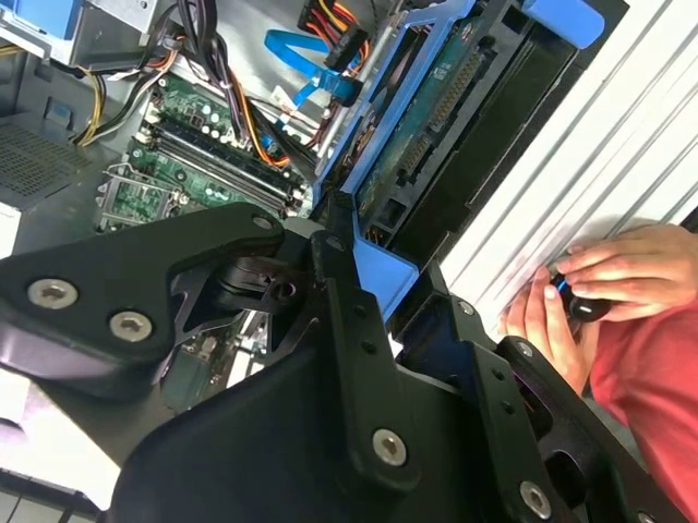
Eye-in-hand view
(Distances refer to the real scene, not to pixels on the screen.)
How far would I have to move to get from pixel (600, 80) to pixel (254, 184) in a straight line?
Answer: 0.339 m
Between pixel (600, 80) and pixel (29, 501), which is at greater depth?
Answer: pixel (29, 501)
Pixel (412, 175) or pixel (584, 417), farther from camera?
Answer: pixel (412, 175)
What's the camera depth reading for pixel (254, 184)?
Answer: 0.410 m
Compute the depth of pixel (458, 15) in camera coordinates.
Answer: 0.125 m
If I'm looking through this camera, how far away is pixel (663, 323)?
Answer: 0.641 m
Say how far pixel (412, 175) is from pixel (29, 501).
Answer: 1.908 m
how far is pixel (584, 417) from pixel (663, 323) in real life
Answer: 0.689 m
